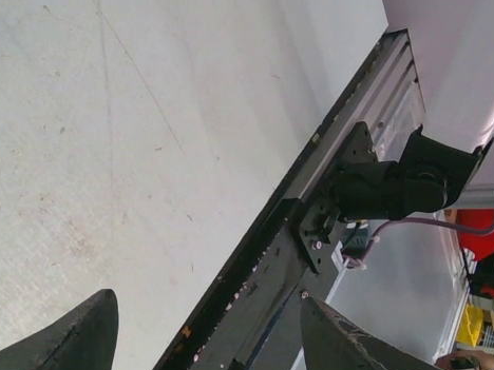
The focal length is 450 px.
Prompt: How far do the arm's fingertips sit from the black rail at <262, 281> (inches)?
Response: about 11.0 inches

